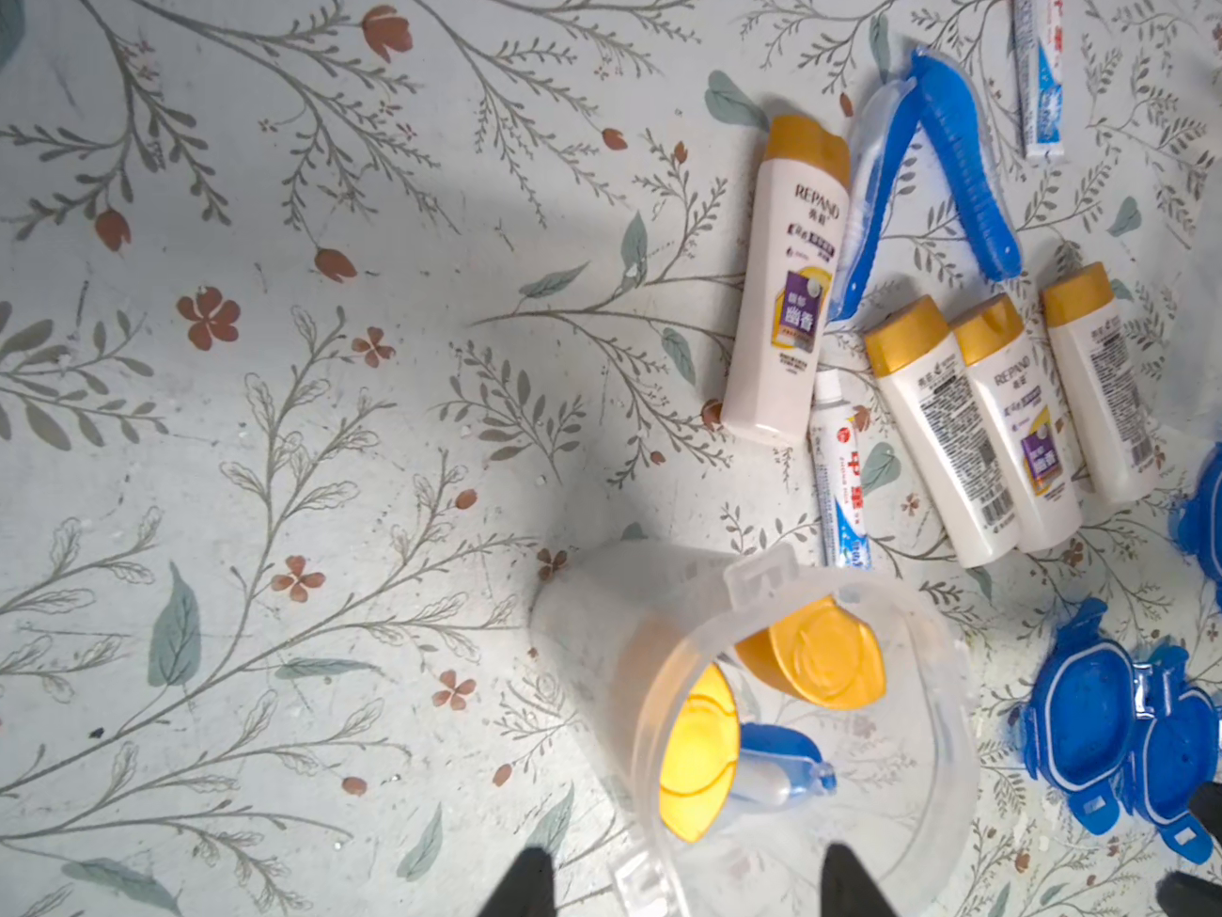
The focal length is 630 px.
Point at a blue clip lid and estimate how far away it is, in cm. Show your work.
Position in the image: (1077, 720)
Opposite edges: (1065, 794), (1098, 599)
Span in pixels = √((1098 − 1065)² + (794 − 599)²) = 198 px
Real span ≈ 10.4 cm
Distance = focal length × real span / span in pixels = 630 × 10.4 / 198 = 33.1 cm
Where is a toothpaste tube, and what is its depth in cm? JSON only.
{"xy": [1033, 89], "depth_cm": 31.4}
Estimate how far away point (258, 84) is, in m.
0.194
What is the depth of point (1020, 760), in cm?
35.0
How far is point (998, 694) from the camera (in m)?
0.340
